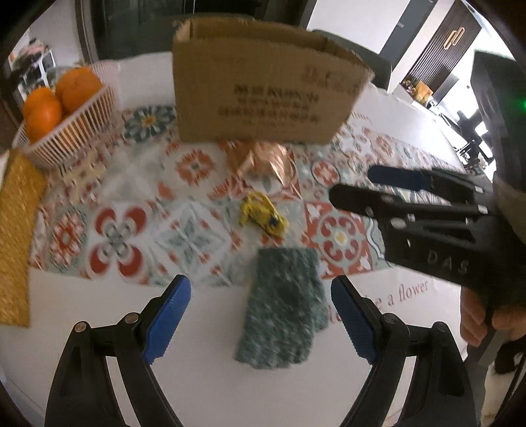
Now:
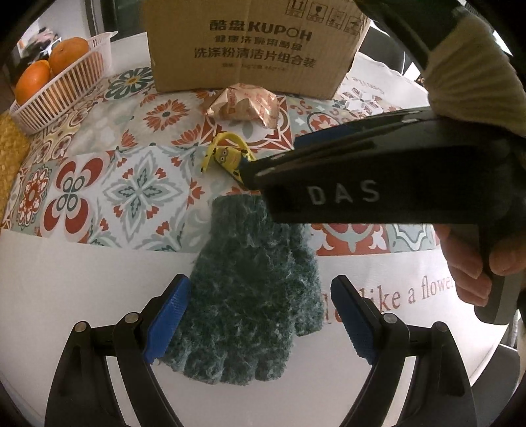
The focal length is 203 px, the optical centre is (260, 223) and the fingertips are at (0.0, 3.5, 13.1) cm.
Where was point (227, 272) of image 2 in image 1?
[274, 297]
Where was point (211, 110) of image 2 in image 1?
[240, 171]
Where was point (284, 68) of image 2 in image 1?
[293, 125]
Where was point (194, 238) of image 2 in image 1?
[241, 275]
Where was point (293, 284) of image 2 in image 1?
[314, 301]
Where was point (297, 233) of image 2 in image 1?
[313, 269]
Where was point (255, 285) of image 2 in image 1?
[292, 303]
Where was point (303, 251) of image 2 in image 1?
[316, 280]
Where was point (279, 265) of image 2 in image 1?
[305, 291]
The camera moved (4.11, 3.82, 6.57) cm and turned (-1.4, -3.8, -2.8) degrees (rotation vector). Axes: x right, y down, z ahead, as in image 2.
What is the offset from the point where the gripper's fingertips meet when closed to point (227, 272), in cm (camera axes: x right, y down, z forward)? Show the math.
Match in image 1: (274, 297)
Lens distortion: small
Without the rotation = (274, 297) rotated by (1.4, 3.8, 2.8) degrees = (284, 293)
Parallax in x = 284 - 227 = 57 px
Pixels from centre = 284 - 260 = 24 px
Depth = (focal length * move right - pixels from centre * move ahead) / parallax = (203 * 4.11 - 24 * 6.57) / 57 = (834.33 - 157.68) / 57 = 676.65 / 57 = 11.9 cm
Right of the camera = (x - centre x) * depth / focal length = (227 - 260) * 11.9 / 203 = -1.9 cm
Down from the camera = (y - centre y) * depth / focal length = (272 - 223) * 11.9 / 203 = 2.9 cm
From the fingertips = (right, down, depth) - fingertips = (-1.9, 2.9, 11.9) - (0.0, 3.5, 13.1) = (-1.9, -0.6, -1.2) cm
Would the fingertips close on that exact spot? yes
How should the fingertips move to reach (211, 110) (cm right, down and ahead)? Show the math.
Match in image 1: (240, 171)
Lens distortion: too large to triangulate
Estimated depth ≈ 16.1 cm
Right of the camera ≈ -4.5 cm
Down from the camera ≈ -10.4 cm
From the fingertips = (right, down, depth) - fingertips = (-4.5, -10.4, 16.1) - (0.0, 3.5, 13.1) = (-4.5, -13.9, 3.0) cm
Would the fingertips close on that exact spot? no
